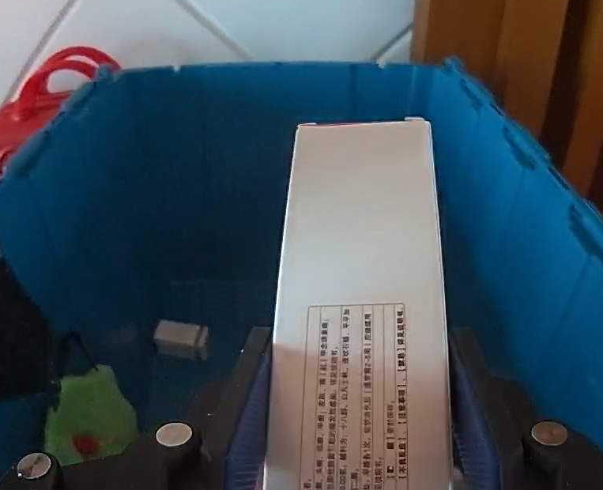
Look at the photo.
camera to the spot at pixel (300,21) distance pls
A. 9.9in B. 18.4in
B

How much greater is the camera distance to the spot at pixel (222,26) than to the spot at pixel (551,444)?
A. 15.7in B. 26.4in
A

If I'm looking through this camera, how far away is the spot at pixel (4,94)?
A. 47.0in B. 19.9in C. 30.6in
B

the depth at the spot at pixel (270,12)?
A. 35.3in B. 18.2in C. 68.7in
B

In this picture, how far from the camera is the spot at pixel (21,67)?
A. 19.2in B. 38.9in
A

the camera and the spot at pixel (189,488) less than 7in apart?
A. No B. Yes
B

Measure how far the spot at pixel (222,26) and the spot at pixel (21,67) are from each other.
A. 3.1in B. 5.5in C. 18.1in D. 10.0in
D

